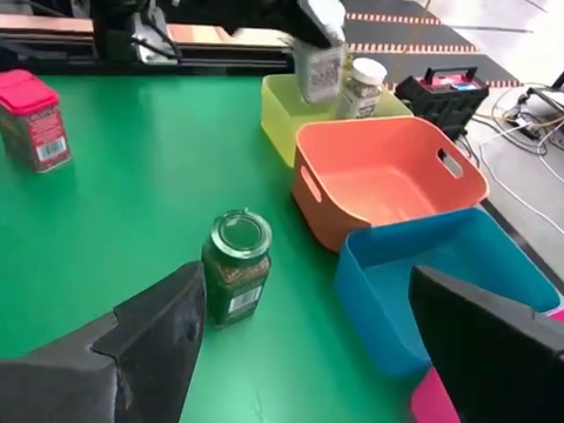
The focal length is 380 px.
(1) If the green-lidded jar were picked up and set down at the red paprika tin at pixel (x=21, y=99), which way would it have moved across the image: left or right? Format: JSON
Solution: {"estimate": "left"}
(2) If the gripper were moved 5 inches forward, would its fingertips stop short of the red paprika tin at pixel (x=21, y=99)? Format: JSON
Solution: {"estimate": true}
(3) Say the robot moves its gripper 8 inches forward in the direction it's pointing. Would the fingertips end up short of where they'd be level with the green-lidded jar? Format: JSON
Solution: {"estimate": false}
